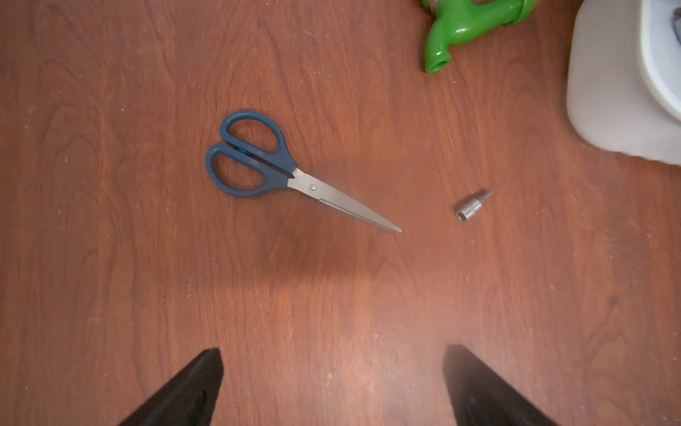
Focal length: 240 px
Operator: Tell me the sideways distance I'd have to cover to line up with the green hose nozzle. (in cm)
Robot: right: 10.6
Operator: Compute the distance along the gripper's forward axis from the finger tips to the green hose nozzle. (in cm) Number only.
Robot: 17.8
